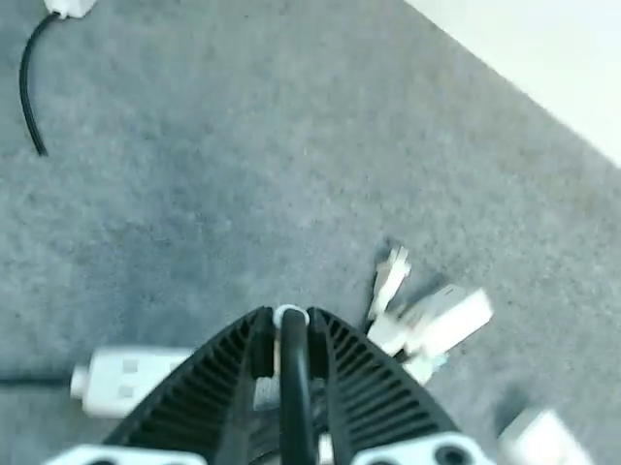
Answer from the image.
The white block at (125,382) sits 21.9 centimeters from the camera.
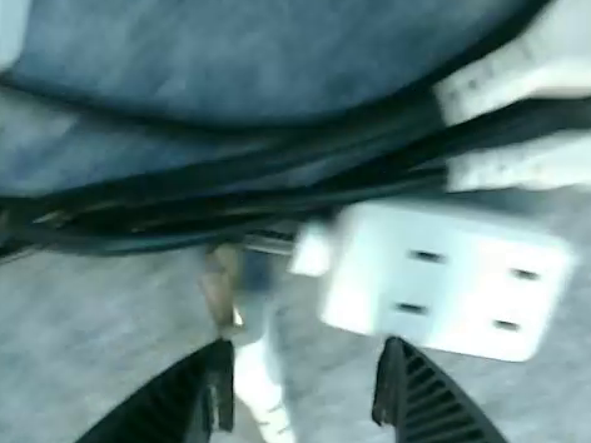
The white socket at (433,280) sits 12.2 centimeters from the camera.
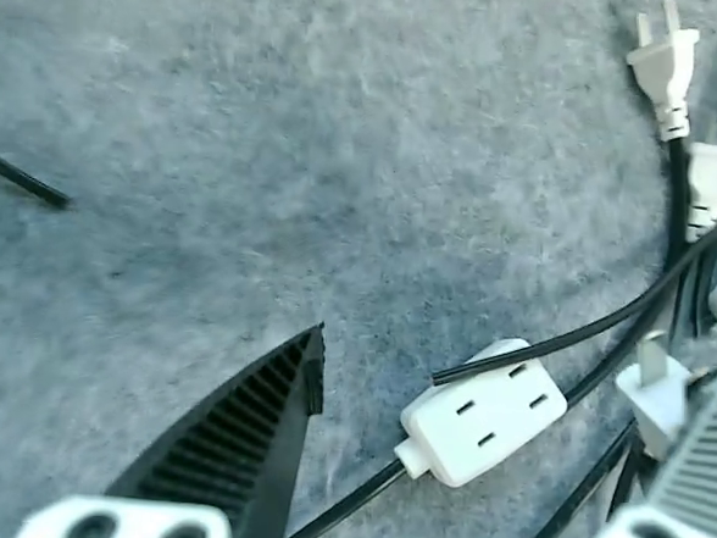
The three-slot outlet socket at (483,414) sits 17.4 centimeters from the camera.
